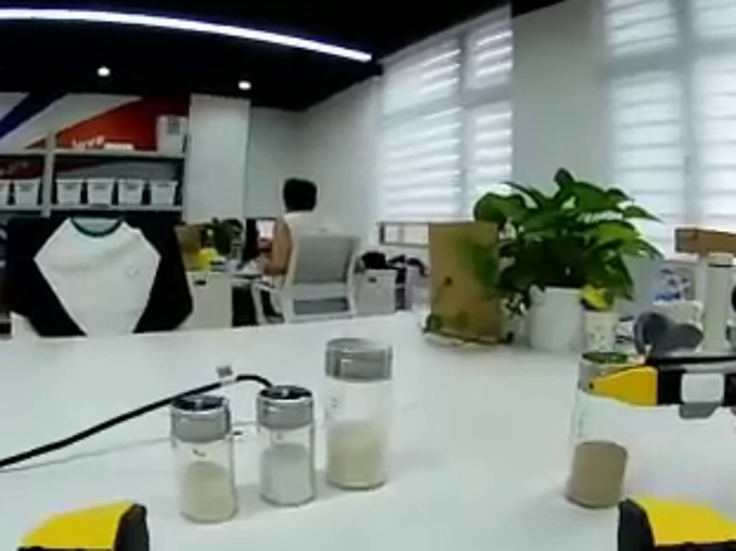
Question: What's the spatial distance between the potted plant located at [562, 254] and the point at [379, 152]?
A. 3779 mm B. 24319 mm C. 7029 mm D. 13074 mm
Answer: A.

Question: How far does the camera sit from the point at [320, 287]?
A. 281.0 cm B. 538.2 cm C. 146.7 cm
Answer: A.

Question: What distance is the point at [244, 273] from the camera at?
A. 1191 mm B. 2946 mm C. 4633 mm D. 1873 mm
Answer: B.

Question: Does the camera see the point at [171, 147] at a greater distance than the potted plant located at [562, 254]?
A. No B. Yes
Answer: B.

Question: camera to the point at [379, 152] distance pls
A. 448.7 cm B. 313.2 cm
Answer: A.

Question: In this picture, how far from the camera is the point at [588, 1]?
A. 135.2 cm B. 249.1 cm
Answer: B.

